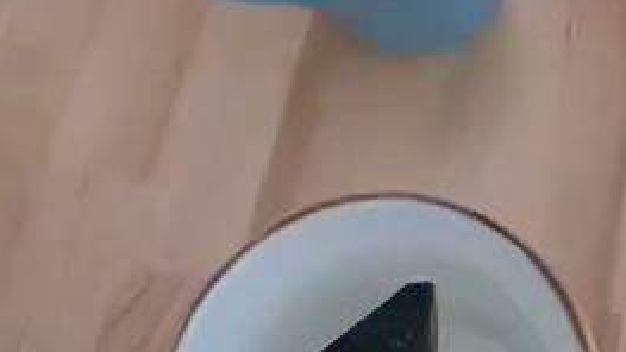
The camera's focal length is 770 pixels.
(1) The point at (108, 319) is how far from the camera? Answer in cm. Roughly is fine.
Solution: The depth is 31cm.
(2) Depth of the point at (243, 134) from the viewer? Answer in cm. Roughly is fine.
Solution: Roughly 32cm.
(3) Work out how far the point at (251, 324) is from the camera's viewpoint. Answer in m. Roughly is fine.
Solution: 0.18m or so.
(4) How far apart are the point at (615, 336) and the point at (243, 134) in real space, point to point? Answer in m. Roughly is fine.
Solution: Around 0.16m, point to point.
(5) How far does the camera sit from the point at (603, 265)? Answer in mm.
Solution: 269mm from the camera.
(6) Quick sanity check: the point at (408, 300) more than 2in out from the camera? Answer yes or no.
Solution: Yes.
